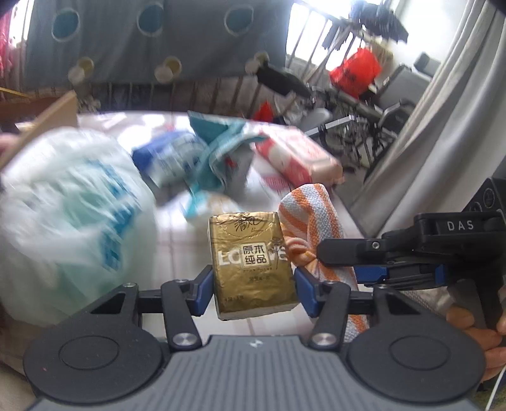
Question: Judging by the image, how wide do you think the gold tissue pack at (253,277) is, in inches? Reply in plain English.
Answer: Width-wise, the gold tissue pack at (253,277) comes in at 1.6 inches.

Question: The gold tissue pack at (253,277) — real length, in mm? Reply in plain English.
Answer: The physical length of the gold tissue pack at (253,277) comes to roughly 62 millimetres.

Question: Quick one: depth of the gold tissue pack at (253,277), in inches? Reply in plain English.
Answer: The gold tissue pack at (253,277) is at a depth of 4.9 inches.

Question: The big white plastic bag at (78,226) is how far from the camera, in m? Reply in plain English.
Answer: The big white plastic bag at (78,226) has a depth from the camera of 0.120 metres.

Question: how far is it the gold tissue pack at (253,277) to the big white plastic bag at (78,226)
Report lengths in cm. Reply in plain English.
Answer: The 3D distance between the gold tissue pack at (253,277) and the big white plastic bag at (78,226) comes to 11.6 centimetres.

